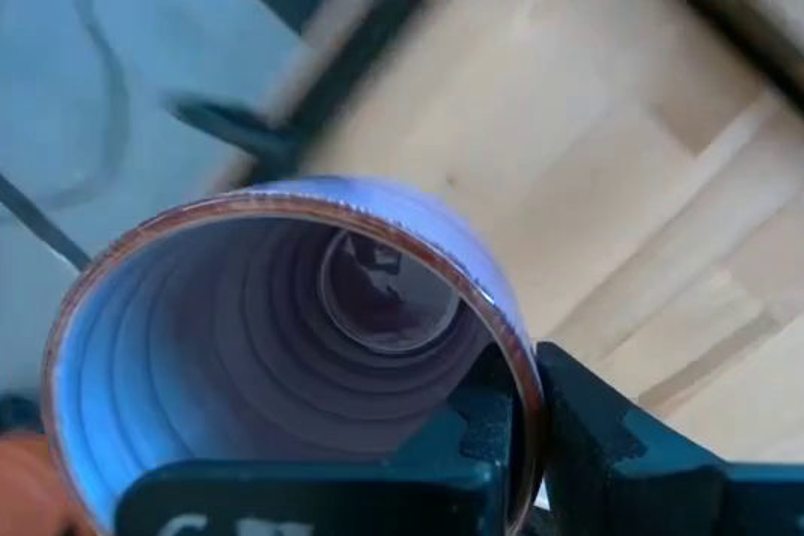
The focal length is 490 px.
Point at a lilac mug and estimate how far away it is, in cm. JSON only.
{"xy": [277, 324], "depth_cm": 13.2}
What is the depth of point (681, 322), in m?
0.239
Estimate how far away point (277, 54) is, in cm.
23.5
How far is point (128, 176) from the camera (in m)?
0.265
